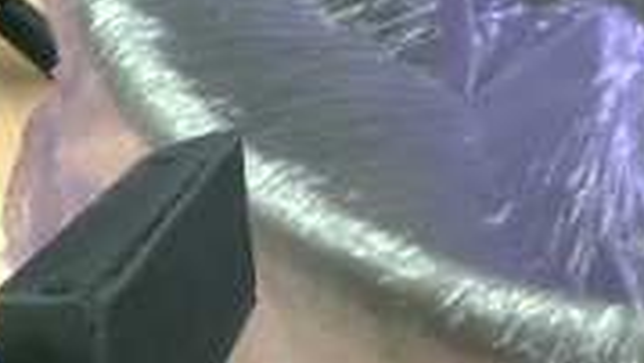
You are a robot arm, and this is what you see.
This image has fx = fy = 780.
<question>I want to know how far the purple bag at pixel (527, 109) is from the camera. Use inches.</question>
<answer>6.1</answer>
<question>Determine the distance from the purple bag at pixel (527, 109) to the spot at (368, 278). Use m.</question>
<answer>0.059</answer>
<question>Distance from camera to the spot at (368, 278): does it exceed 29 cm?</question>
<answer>No.</answer>
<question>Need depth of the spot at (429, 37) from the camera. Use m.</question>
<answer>0.180</answer>
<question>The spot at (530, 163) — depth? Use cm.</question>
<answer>13.9</answer>
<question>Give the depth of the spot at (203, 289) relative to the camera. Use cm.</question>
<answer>8.4</answer>
